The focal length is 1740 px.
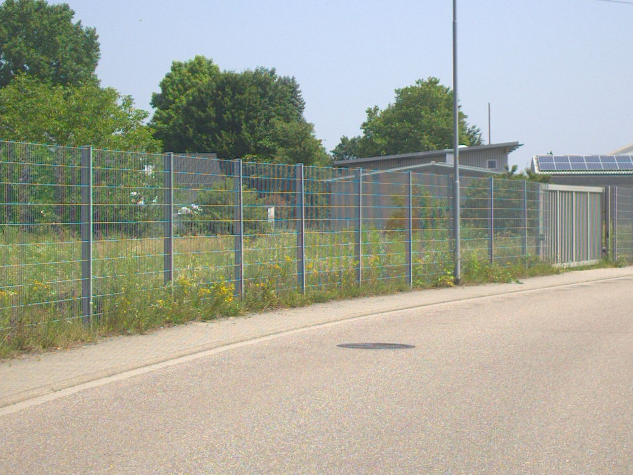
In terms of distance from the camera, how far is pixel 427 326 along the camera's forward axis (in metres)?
21.8

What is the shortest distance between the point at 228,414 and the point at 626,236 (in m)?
33.8

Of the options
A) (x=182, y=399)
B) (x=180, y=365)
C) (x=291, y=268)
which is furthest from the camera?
(x=291, y=268)

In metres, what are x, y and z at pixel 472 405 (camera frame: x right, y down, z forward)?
(1.20, 1.29, 13.42)

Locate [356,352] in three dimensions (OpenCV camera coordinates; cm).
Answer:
(41, 118, 1802)

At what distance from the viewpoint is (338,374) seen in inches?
620

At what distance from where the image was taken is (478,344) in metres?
19.3

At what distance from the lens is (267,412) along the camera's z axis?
12820 millimetres

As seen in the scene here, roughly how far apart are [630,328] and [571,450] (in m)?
11.2

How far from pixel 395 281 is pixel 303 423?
16.7 metres

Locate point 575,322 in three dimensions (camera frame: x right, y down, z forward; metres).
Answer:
(3.43, 1.12, 23.09)

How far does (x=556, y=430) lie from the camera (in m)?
12.1

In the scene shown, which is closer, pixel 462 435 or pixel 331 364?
pixel 462 435

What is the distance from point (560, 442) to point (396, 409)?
195 cm

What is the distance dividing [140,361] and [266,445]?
548cm

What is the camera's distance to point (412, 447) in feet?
36.5

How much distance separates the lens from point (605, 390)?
48.0 ft

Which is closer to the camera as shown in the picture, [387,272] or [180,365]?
[180,365]

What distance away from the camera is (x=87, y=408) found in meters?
12.9

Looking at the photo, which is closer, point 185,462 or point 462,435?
point 185,462

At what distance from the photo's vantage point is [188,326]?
67.4 ft

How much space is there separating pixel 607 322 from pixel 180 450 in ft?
43.8

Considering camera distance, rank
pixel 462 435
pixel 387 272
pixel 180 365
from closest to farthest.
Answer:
pixel 462 435 → pixel 180 365 → pixel 387 272
